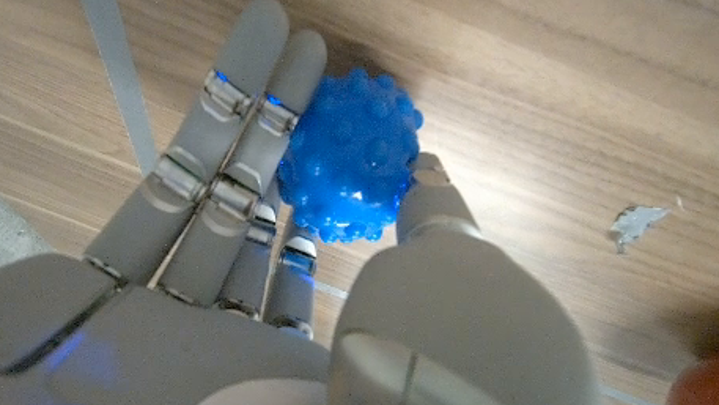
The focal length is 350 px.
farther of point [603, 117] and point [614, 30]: point [603, 117]
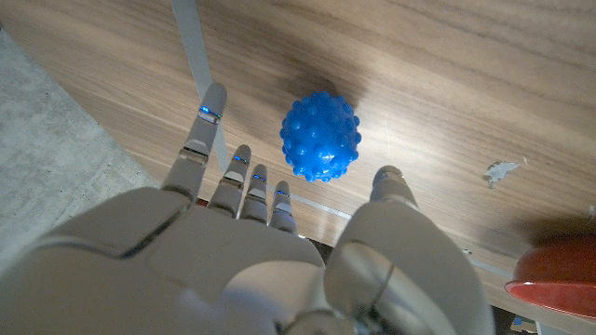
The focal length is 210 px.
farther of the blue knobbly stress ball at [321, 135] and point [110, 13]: point [110, 13]
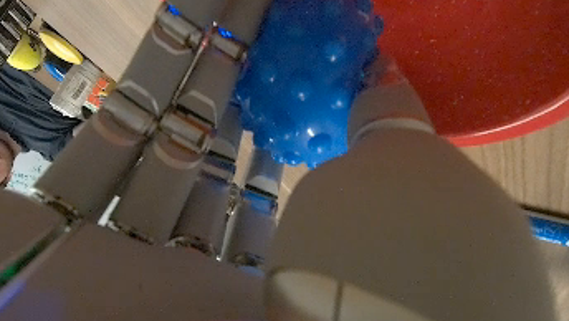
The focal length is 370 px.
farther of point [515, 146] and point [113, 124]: point [515, 146]
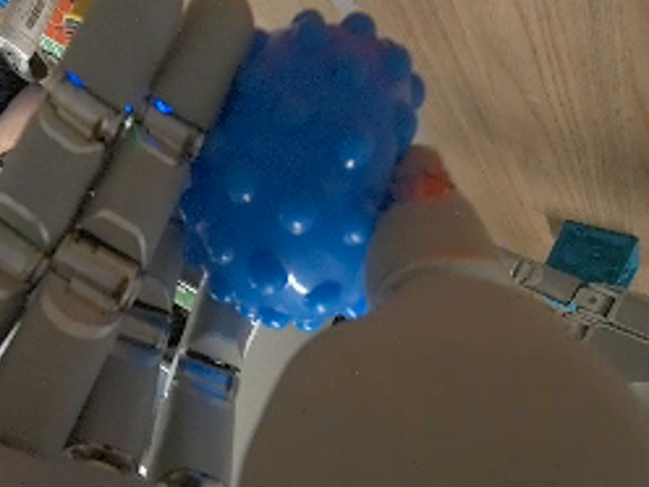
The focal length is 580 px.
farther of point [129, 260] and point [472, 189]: point [472, 189]
